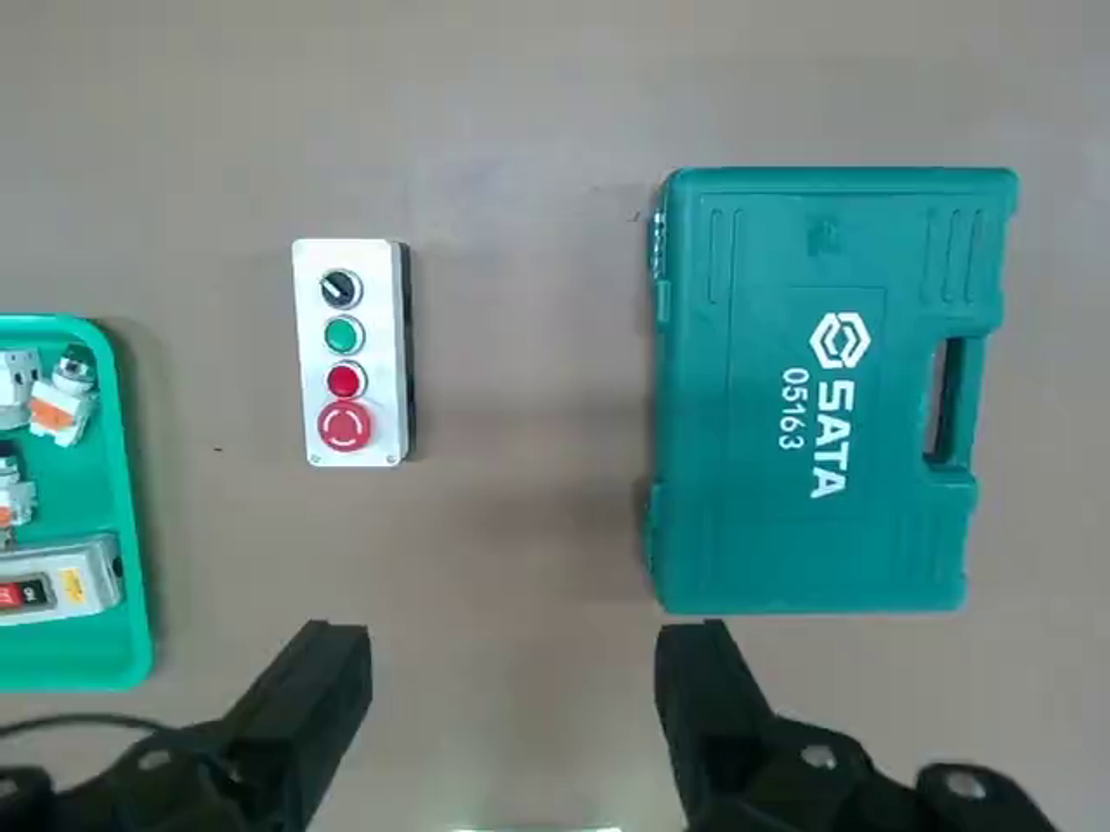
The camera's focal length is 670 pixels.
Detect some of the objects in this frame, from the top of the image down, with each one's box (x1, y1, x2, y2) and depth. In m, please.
1. green plastic tool case: [645, 168, 1016, 614]; 0.489 m
2. white electrical component: [293, 239, 411, 468]; 0.477 m
3. green plastic tray: [0, 315, 153, 690]; 0.581 m
4. white electrical component: [0, 534, 121, 626]; 0.550 m

